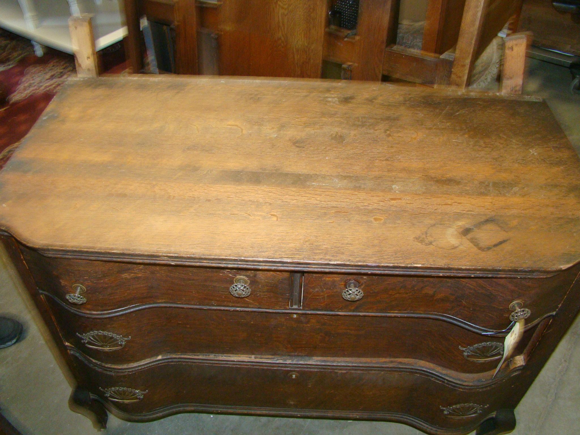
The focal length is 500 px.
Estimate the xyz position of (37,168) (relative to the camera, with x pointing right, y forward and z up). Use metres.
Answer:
(-0.60, 1.18, 0.11)

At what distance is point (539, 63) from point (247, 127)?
2828mm

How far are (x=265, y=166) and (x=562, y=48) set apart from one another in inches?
112

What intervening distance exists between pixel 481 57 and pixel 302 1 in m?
1.06

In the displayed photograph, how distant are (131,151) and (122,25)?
0.99 meters

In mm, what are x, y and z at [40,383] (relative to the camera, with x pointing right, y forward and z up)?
(-873, 1740, -579)

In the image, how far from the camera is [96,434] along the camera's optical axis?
1613 mm

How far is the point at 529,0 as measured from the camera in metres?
3.23

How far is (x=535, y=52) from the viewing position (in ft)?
10.6

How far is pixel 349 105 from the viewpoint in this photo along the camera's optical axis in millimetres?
1418

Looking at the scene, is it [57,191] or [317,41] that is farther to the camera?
[317,41]

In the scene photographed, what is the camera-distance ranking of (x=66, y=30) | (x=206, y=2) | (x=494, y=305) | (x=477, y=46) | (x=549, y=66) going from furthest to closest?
(x=549, y=66) > (x=66, y=30) > (x=206, y=2) > (x=477, y=46) > (x=494, y=305)

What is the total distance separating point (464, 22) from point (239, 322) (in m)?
1.08

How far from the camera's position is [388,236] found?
1.03 m

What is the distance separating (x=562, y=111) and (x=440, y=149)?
212cm

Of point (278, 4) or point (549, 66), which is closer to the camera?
point (278, 4)

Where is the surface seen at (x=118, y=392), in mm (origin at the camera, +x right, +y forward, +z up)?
(-480, 1396, -490)

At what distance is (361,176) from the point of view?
1177mm

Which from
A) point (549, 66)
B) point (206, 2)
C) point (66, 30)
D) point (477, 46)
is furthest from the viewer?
point (549, 66)

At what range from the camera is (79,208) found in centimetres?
108

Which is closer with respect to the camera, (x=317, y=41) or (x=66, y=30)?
(x=317, y=41)

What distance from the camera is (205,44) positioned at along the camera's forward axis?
1.86 meters

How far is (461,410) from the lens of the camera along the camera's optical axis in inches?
54.4
